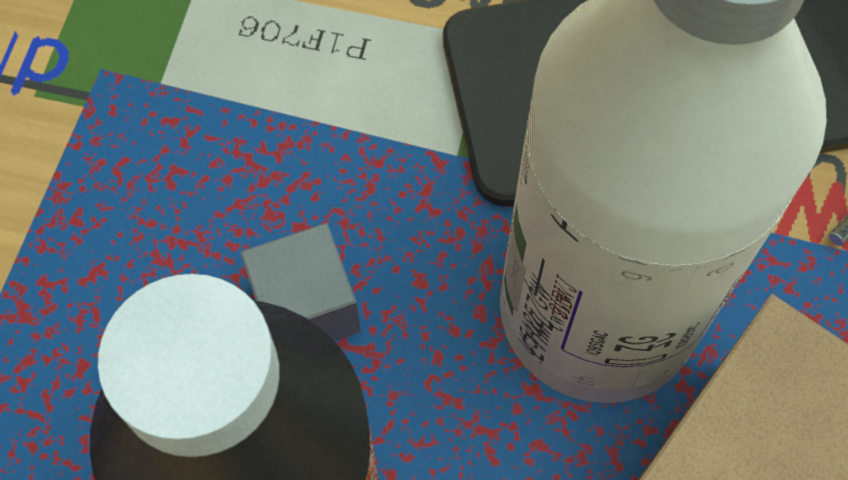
How far from the camera would you say the surface at (360, 73) is? [inches] Round it.
About 17 in

How far from the camera would you say the surface at (329, 418) is? [inches] Round it.
About 10 in

How far from the camera would you say the block seen at (305, 279) is? [inches] Round it.
About 14 in

How far from the camera would you say the bottle seen at (224, 391) is? [inches] Round it.
About 8 in

How far from the camera would you say the surface at (806, 24) is? [inches] Round it.
About 17 in

How far from the camera would you say the surface at (273, 9) is? [inches] Round it.
About 17 in

